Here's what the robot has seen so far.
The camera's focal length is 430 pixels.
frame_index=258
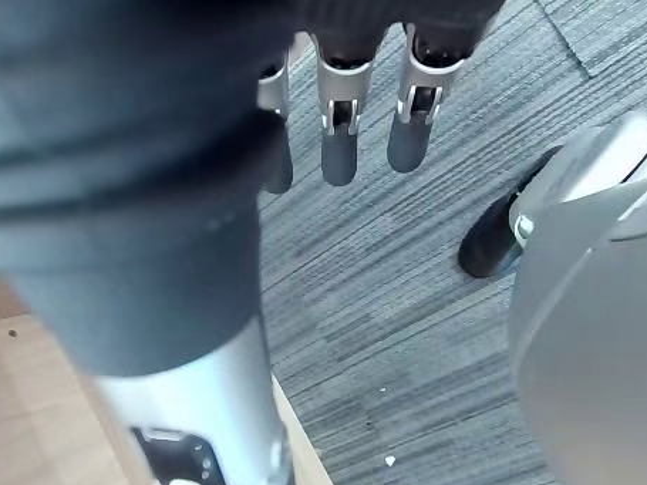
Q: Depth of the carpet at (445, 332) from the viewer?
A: Approximately 61.6cm.
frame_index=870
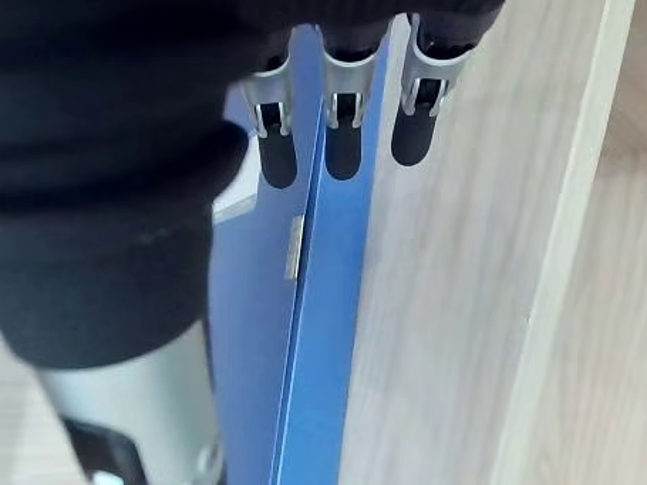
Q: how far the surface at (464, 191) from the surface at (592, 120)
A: Approximately 5.2cm.
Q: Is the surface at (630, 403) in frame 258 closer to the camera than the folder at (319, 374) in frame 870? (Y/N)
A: Y.
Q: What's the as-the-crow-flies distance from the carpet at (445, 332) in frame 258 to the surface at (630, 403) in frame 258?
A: Approximately 54.0cm.
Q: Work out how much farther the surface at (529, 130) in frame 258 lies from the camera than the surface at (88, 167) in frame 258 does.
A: Approximately 52.8cm.
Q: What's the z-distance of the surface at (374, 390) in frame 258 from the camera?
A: Approximately 66.0cm.
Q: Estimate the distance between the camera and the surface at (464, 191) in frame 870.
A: Approximately 20.0cm.
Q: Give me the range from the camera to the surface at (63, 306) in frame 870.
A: Approximately 4.5cm.
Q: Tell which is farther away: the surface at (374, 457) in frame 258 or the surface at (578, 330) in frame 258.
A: The surface at (374, 457) in frame 258.
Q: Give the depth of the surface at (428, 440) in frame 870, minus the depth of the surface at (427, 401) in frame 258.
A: -45.0cm.
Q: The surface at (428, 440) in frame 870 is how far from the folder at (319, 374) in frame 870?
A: Approximately 5.7cm.
